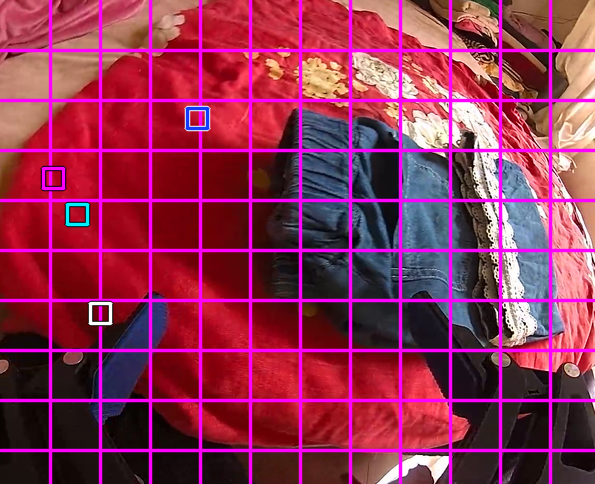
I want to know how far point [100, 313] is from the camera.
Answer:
It's about 12.0 cm away.
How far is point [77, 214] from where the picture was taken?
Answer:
About 13.3 cm from the camera.
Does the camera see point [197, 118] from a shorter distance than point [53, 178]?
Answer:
No
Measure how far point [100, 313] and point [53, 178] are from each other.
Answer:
The distance is about 8.8 cm.
